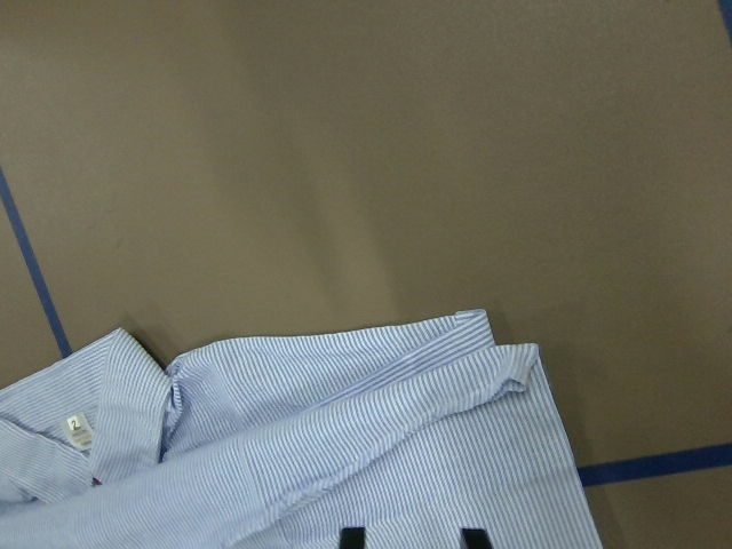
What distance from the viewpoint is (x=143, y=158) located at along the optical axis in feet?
0.99

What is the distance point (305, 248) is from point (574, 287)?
5.17 inches

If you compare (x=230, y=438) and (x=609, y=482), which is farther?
(x=230, y=438)

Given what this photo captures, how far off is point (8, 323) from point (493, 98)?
0.35 meters

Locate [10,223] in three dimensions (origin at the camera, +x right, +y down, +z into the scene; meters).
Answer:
(-0.235, -0.032, 0.347)

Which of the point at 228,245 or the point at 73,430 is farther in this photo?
the point at 73,430

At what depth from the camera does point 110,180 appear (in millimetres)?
313

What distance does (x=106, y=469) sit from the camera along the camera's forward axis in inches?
13.49

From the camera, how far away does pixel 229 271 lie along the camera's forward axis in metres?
0.29

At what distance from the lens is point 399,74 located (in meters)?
0.24

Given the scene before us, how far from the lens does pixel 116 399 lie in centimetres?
32.8

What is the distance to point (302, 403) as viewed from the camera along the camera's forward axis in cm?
28.5

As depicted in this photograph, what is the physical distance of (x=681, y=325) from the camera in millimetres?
220

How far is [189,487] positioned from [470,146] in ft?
0.82

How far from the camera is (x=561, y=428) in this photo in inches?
9.38

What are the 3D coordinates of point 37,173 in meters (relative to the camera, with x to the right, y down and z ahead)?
(-0.208, -0.063, 0.332)

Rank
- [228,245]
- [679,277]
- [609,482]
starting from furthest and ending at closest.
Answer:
[228,245] > [609,482] > [679,277]

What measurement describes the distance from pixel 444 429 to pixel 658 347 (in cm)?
10.2

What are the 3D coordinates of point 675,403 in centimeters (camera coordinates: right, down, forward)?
(13.2, 5.6, 22.6)

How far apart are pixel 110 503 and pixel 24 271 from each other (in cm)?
16.3

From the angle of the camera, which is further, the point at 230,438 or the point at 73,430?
the point at 73,430

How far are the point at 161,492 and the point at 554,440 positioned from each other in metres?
0.23

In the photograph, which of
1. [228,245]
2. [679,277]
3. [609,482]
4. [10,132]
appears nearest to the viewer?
[679,277]
